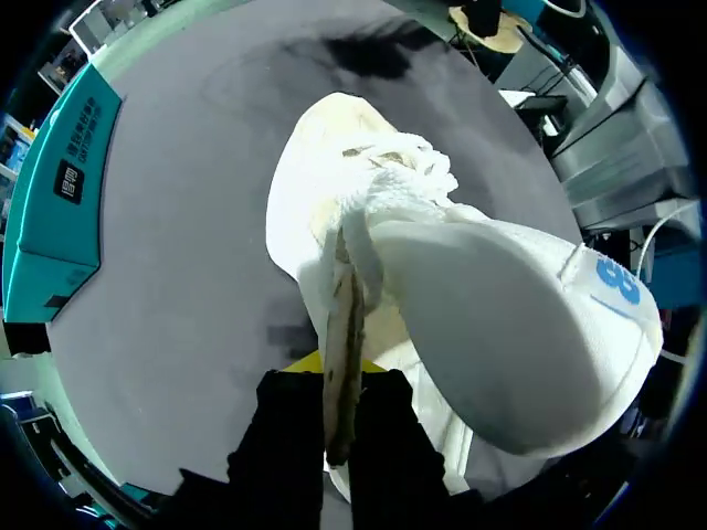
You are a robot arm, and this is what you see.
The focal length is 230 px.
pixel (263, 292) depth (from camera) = 181 mm
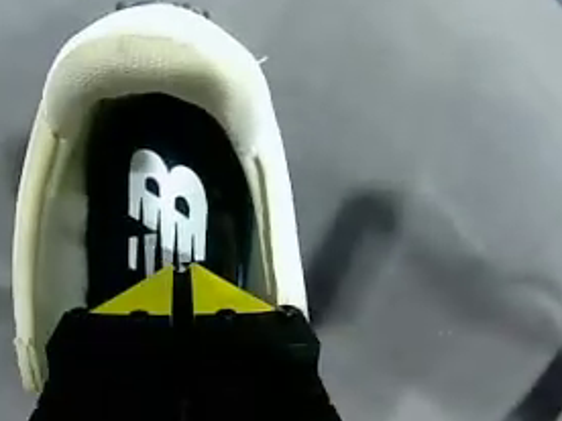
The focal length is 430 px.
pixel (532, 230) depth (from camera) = 270 mm
